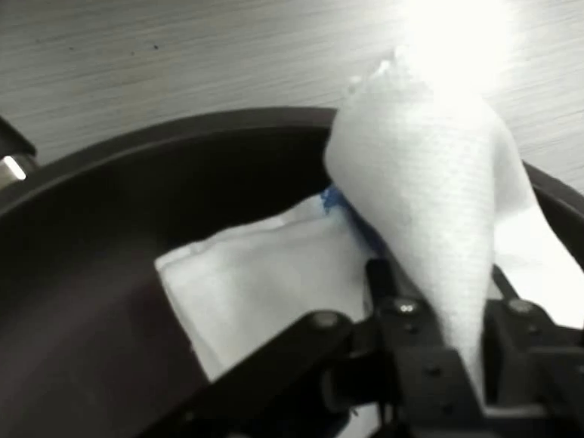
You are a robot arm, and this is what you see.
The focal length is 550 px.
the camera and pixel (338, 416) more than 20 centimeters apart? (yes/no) No
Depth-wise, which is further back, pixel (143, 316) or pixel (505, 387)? Farther: pixel (143, 316)
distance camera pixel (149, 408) Approximately 19.0 centimeters.
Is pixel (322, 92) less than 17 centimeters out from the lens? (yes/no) No
